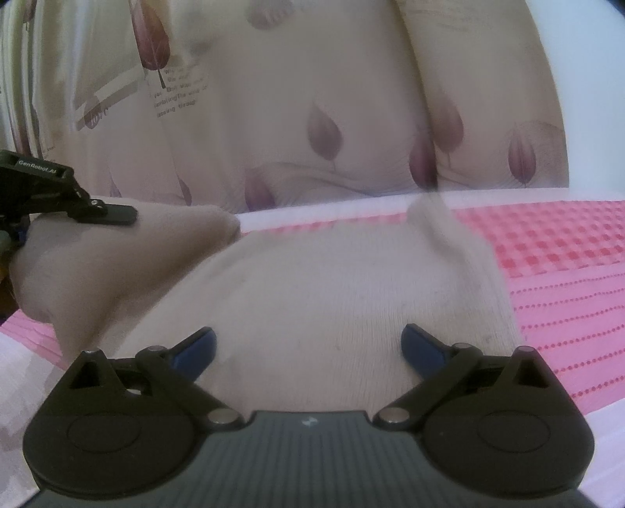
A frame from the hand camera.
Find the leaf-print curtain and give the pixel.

(313,97)

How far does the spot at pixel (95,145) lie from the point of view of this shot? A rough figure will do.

Around 0.48 metres.

